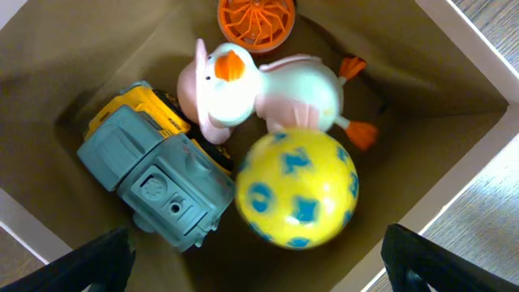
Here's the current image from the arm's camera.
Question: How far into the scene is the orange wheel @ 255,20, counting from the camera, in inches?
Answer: Roughly 6.6 in from the viewpoint.

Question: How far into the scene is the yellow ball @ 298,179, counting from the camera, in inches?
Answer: Roughly 4.9 in from the viewpoint.

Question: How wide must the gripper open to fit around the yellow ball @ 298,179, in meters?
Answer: 0.061 m, roughly.

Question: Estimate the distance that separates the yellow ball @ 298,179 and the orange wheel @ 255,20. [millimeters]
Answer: I'd say 109 mm.

